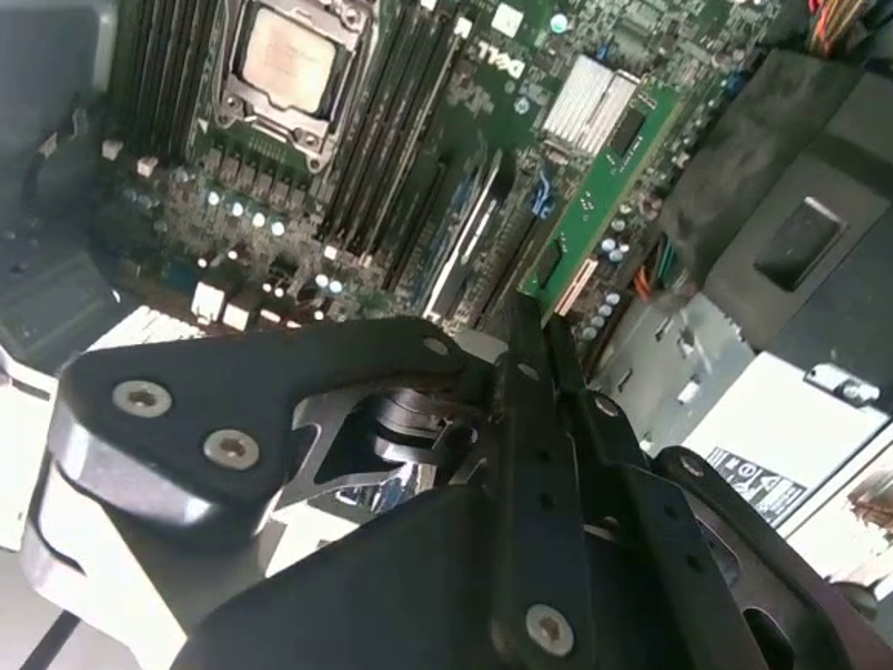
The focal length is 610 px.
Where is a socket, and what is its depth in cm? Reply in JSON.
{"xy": [294, 63], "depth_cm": 32.2}
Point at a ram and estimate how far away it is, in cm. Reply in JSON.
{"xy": [607, 185], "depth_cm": 16.4}
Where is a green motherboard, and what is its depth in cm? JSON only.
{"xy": [202, 202], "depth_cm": 37.2}
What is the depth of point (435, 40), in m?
0.316
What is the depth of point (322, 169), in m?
0.357
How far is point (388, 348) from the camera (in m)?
0.109
